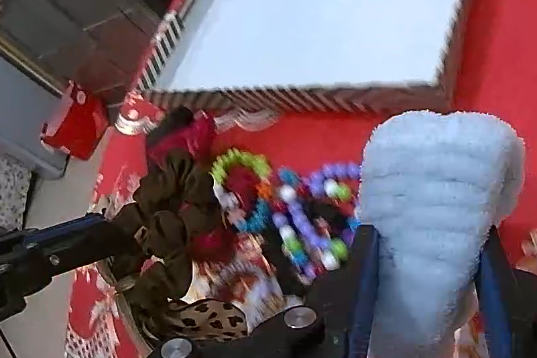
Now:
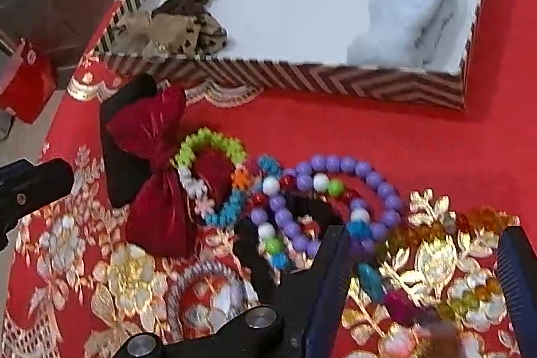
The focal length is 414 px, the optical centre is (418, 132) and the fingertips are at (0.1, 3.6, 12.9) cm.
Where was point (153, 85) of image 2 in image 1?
[189, 116]
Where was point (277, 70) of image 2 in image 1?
[291, 95]
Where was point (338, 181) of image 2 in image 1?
[345, 185]
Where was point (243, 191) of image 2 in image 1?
[268, 200]
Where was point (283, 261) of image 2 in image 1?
[303, 257]
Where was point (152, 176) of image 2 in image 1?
[191, 193]
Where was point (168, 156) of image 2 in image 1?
[204, 175]
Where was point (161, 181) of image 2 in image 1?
[199, 196]
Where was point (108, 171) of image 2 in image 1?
[155, 191]
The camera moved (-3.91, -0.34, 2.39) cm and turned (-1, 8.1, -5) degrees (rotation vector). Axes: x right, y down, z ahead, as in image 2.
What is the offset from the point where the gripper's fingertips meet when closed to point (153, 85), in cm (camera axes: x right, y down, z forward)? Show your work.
Match in image 1: (189, 116)
Lens distortion: too large to triangulate
Estimated depth ≈ 27.1 cm
Right of the camera ≈ -20.5 cm
Down from the camera ≈ -3.7 cm
Offset = (right, down, depth) - fingertips = (-20.5, -3.7, 27.1) - (0.1, 3.6, 12.9) = (-20.6, -7.3, 14.2) cm
Is that point where the fingertips would close? no
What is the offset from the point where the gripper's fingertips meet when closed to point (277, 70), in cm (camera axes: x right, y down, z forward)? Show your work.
Match in image 1: (291, 95)
Lens distortion: small
With the camera's turn undone = (291, 95) rotated by (1, -8.1, 5) degrees = (228, 71)
Disparity in x = 228 - 277 = -49 px
Pixels from centre = 228 - 418 = -190 px
Depth = (focal length * move right - pixels from centre * move ahead) / disparity = (414 * (-3.91) - (-190) * 2.39) / (-49) = (-1618.74 - (-454.1)) / (-49) = -1164.64 / (-49) = 23.8 cm
Right of the camera ≈ -8.5 cm
Down from the camera ≈ -3.8 cm
Offset = (right, down, depth) - fingertips = (-8.5, -3.8, 23.8) - (0.1, 3.6, 12.9) = (-8.6, -7.4, 10.9) cm
Is that point where the fingertips would close? no
